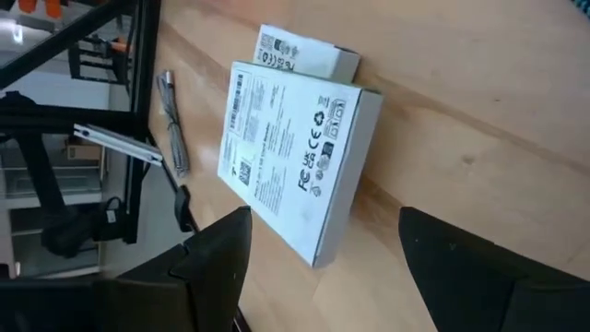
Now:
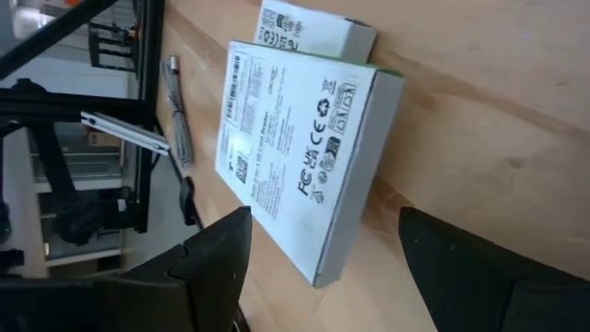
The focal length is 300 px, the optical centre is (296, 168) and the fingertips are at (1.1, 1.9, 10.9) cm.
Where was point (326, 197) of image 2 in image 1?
[323, 191]
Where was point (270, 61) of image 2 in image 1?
[272, 80]
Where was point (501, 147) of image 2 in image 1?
[457, 148]
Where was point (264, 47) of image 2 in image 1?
[265, 68]
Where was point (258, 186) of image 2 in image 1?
[261, 187]
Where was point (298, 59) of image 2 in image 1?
[296, 79]
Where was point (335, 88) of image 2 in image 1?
[328, 103]
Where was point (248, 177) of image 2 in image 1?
[251, 179]
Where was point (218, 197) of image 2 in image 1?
[215, 203]
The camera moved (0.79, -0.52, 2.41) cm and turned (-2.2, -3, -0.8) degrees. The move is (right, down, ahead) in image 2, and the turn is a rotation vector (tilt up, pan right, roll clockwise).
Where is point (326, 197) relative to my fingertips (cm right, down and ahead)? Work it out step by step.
Same point in image 1: (323, 191)
Lens distortion: small
Corrected for the turn = (323, 191) rotated by (2.2, 3, 0.8) degrees = (339, 180)
Disparity in y = 180 - 197 = -17 px
Pixels from centre = 180 - 168 = 12 px
Depth = (focal length × move down - pixels from centre × move ahead) / disparity = (300 × (-0.52) - 12 × 2.41) / (-17) = (-156 - 28.92) / (-17) = -184.92 / (-17) = 10.9 cm
Right of the camera = (x - centre x) × depth / focal length = (326 - 296) × 10.9 / 300 = 1.1 cm
Down from the camera = (y - centre y) × depth / focal length = (197 - 168) × 10.9 / 300 = 1.1 cm
From the fingertips = (right, down, depth) - fingertips = (1.1, 1.1, 10.9) - (1.1, 1.9, 10.9) = (0.0, -0.8, 0.0) cm
Between the fingers? yes
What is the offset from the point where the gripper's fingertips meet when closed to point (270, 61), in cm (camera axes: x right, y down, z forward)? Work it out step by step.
Same point in image 1: (272, 80)
Lens distortion: small
Corrected for the turn = (272, 80) rotated by (2.2, 3, 0.8) degrees = (289, 67)
Disparity in x = 289 - 270 = 19 px
Pixels from centre = 289 - 296 = -7 px
Depth = (focal length × move right - pixels from centre × move ahead) / disparity = (300 × 0.79 - (-7) × 2.41) / 19 = (237 - (-16.87)) / 19 = 253.87 / 19 = 13.4 cm
Right of the camera = (x - centre x) × depth / focal length = (270 - 296) × 13.4 / 300 = -1.2 cm
Down from the camera = (y - centre y) × depth / focal length = (61 - 168) × 13.4 / 300 = -4.8 cm
From the fingertips = (right, down, depth) - fingertips = (-1.2, -4.8, 13.4) - (1.1, 1.9, 10.9) = (-2.3, -6.7, 2.5) cm
Between the fingers? no
